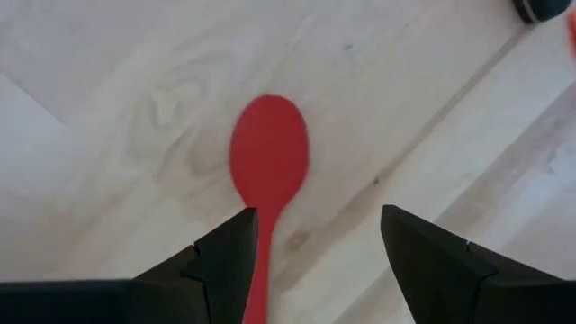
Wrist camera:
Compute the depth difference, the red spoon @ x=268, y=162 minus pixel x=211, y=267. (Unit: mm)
92
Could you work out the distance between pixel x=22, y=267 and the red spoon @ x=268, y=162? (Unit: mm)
142
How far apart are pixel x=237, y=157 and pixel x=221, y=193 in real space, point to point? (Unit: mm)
22
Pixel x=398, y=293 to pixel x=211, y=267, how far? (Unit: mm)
148
